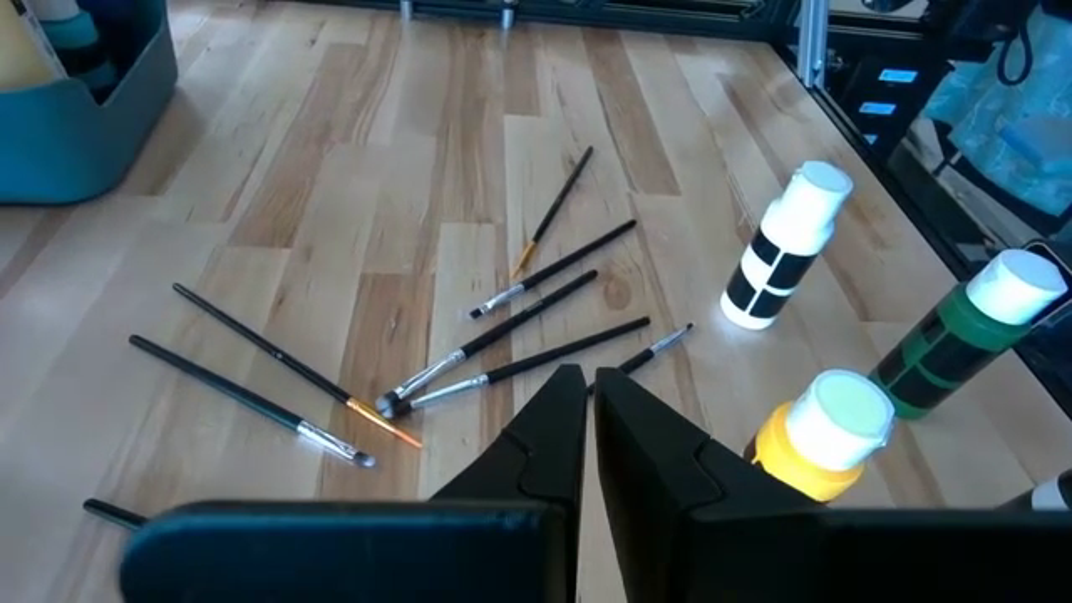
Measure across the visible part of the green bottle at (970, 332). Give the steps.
True size ≈ 3.4 cm
Opposite edges: (943, 298), (991, 359)
Apparent size = √((991 - 943)² + (359 - 298)²) = 78 px
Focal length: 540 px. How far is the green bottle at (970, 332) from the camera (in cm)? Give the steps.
Distance = focal length × true size / apparent size = 540 × 3.4 / 78 = 23.5 cm
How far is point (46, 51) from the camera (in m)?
0.291
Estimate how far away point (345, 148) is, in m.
0.402
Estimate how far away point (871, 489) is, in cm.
26.1
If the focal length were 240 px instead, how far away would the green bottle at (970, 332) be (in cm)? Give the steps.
Distance = focal length × true size / apparent size = 240 × 3.4 / 78 = 10.5 cm
